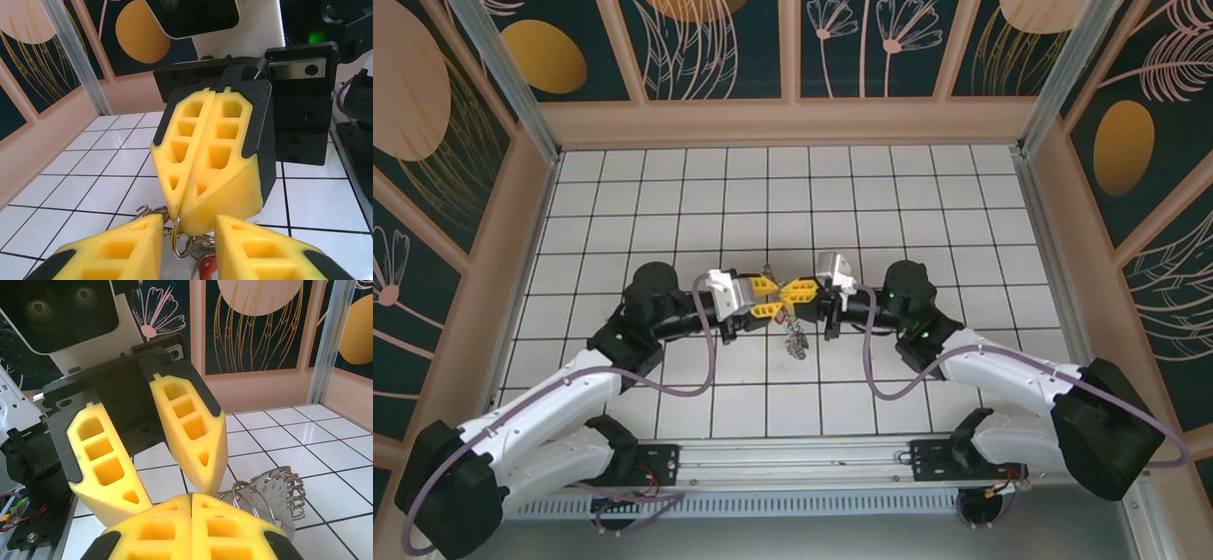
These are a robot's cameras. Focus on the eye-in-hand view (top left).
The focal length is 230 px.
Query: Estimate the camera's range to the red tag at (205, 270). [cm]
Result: 29.6 centimetres
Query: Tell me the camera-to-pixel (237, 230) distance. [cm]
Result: 7.6 centimetres
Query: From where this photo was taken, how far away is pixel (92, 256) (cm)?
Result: 6.3 centimetres
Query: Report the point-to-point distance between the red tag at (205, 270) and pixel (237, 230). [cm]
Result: 26.0 centimetres
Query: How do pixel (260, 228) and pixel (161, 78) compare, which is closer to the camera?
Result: pixel (260, 228)
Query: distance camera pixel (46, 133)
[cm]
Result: 67.8 centimetres
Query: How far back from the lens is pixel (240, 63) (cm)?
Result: 12.0 centimetres
